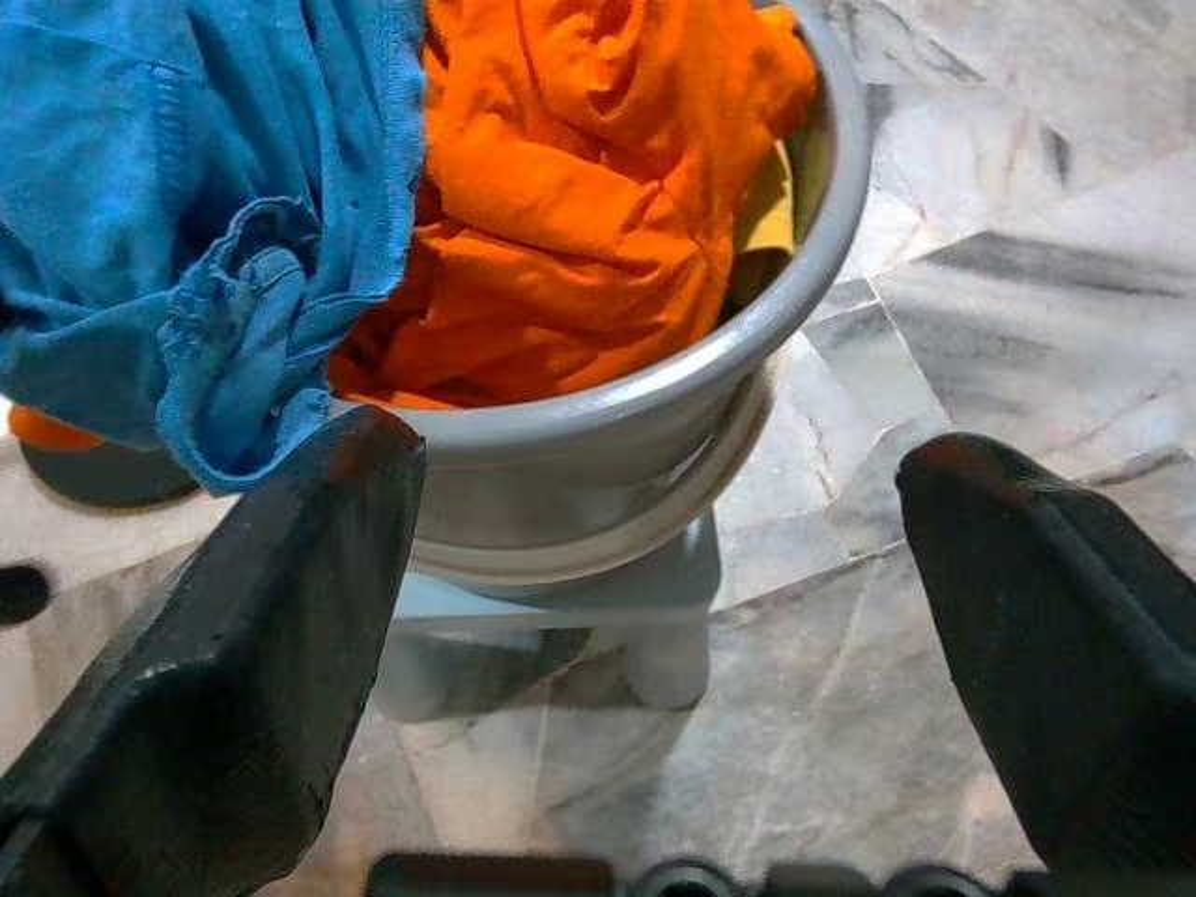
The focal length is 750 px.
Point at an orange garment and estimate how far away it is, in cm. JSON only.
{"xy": [604, 129], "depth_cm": 25.7}
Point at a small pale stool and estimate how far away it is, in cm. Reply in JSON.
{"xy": [658, 597], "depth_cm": 51.9}
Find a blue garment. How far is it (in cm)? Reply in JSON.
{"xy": [210, 157], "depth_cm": 21.9}
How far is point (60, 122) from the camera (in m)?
0.203
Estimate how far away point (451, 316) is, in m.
0.273
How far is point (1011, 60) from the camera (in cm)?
120.1
